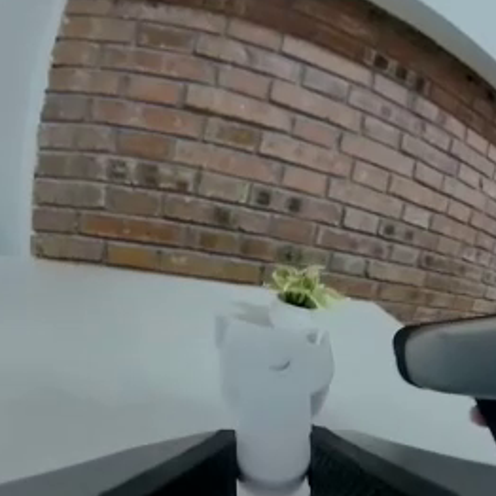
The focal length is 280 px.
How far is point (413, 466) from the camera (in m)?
0.067
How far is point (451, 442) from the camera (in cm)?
21.8
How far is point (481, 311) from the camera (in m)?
0.998
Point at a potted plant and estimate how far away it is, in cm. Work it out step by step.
Location: (303, 294)
Opposite edges: (275, 297), (343, 297)
Span in the image = 343 − 275 = 68 px
Actual span ≈ 7.8 cm
Distance = focal length × actual span / span in the image = 280 × 7.8 / 68 = 32.1 cm
